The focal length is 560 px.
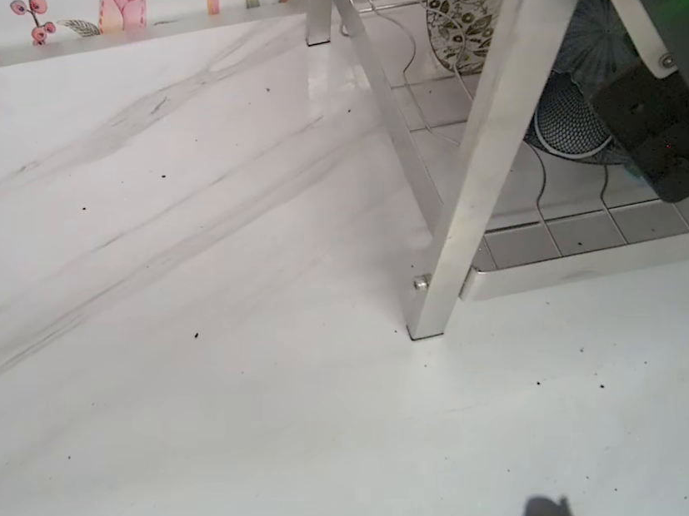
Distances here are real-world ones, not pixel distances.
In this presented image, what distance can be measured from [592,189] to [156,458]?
295 mm

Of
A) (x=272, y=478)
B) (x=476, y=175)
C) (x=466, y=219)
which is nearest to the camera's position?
(x=476, y=175)

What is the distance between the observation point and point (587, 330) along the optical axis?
36.8cm

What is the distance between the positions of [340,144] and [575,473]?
0.244m

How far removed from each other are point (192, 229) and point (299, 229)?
7.5 centimetres

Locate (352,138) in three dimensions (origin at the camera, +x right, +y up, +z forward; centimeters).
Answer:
(0.4, 8.6, 43.4)

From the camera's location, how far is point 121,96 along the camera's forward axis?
1.458ft

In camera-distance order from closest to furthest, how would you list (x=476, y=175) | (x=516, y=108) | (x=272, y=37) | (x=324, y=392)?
(x=516, y=108)
(x=476, y=175)
(x=324, y=392)
(x=272, y=37)

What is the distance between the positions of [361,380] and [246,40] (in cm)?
30.2

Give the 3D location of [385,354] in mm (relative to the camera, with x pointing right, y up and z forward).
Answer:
(21, -53, 351)

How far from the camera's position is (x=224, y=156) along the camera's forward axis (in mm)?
418

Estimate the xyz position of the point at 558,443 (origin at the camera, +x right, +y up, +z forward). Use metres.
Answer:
(0.110, -0.091, 0.334)

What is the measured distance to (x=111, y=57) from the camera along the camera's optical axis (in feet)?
1.534

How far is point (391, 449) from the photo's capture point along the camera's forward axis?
324mm

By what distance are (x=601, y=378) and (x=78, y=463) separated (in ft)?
0.981

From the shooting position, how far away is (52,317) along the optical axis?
1.126ft

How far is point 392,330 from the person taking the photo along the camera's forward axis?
35.8cm

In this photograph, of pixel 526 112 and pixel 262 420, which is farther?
pixel 262 420

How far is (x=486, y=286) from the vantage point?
1.063 feet

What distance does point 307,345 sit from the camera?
0.349 m

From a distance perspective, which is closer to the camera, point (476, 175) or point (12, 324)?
point (476, 175)

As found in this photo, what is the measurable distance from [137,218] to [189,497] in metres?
0.182

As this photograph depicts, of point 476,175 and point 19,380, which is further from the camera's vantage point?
point 19,380
